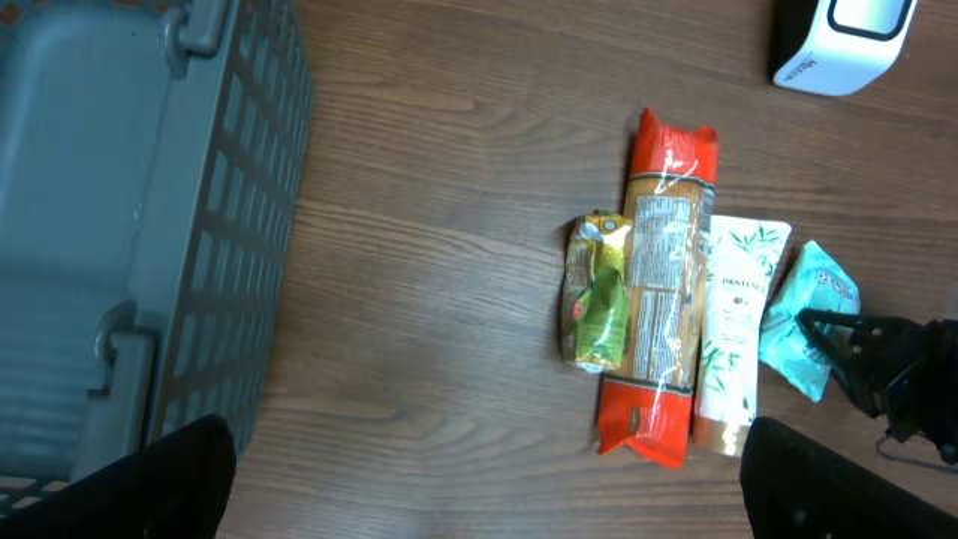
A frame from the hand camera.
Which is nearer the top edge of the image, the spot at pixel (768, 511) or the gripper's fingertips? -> the gripper's fingertips
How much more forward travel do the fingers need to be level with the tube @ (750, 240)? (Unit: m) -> 0.338 meters
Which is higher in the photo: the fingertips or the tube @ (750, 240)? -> the tube @ (750, 240)
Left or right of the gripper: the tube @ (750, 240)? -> right
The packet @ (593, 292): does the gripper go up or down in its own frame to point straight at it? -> down
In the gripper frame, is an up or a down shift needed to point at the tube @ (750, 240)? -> down
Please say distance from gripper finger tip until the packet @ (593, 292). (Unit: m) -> 0.315 meters
